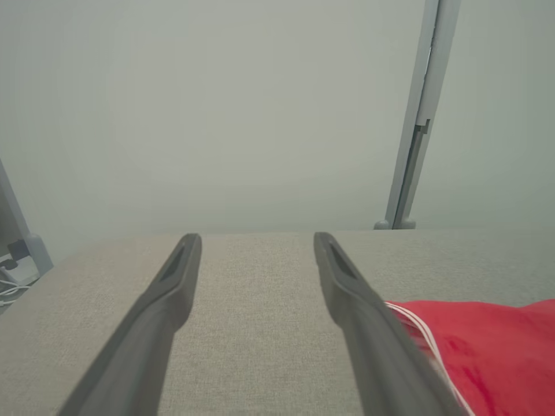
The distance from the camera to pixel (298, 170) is 71.0 cm.
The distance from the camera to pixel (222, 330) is 27.2 cm.
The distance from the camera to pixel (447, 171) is 74.7 cm.
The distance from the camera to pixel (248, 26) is 58.0 cm.
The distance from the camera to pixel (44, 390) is 21.5 cm.
